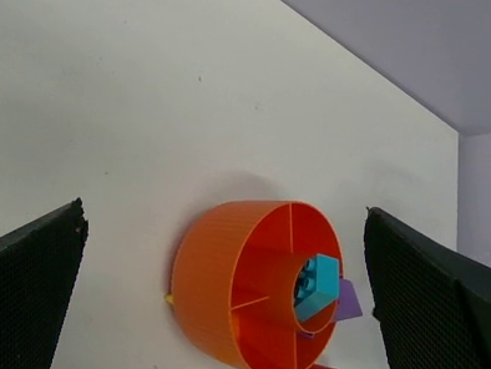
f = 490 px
Which side of the frame, left or right, is free of the purple block located at (348,299)?
left

Would a small rightward step of the gripper, as seen by the wrist camera, shrink its side-to-side gap to the purple block located at (348,299)?
yes

